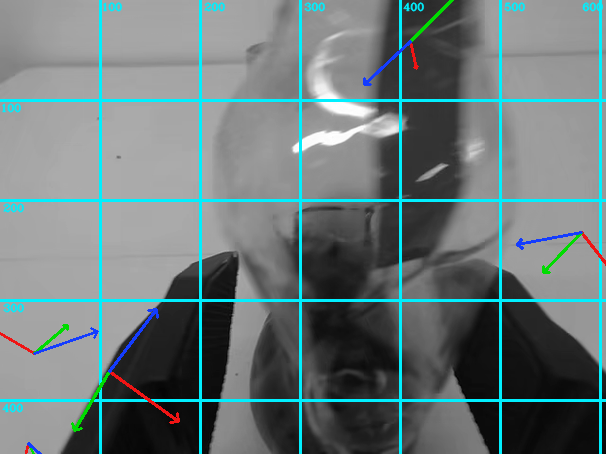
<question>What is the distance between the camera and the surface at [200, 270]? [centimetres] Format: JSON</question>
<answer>{"estimate_cm": 8.2}</answer>
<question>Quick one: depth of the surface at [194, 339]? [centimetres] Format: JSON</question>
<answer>{"estimate_cm": 6.4}</answer>
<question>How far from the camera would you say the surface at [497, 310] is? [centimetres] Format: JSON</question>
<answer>{"estimate_cm": 7.2}</answer>
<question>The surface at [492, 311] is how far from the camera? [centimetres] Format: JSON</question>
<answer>{"estimate_cm": 7.3}</answer>
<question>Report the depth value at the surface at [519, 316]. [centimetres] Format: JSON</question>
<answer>{"estimate_cm": 7.0}</answer>
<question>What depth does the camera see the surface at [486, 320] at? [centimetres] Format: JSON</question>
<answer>{"estimate_cm": 7.5}</answer>
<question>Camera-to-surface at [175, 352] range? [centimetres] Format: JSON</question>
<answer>{"estimate_cm": 6.0}</answer>
